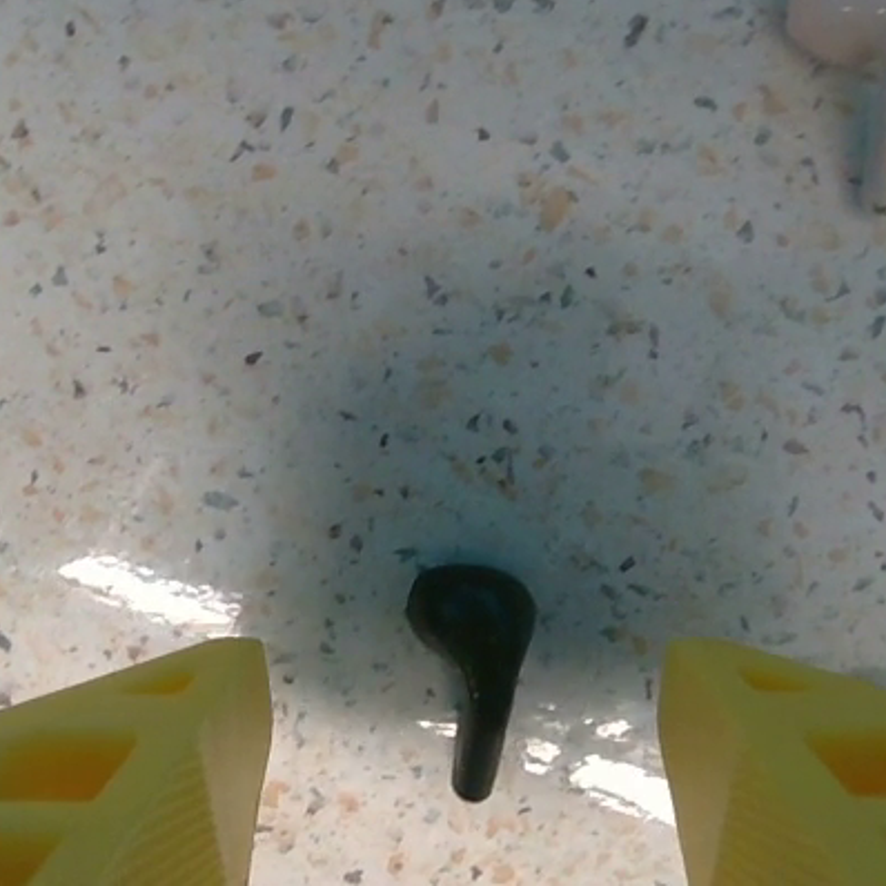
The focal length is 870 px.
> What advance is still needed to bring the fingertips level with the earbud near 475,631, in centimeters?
Approximately 1.4 cm.
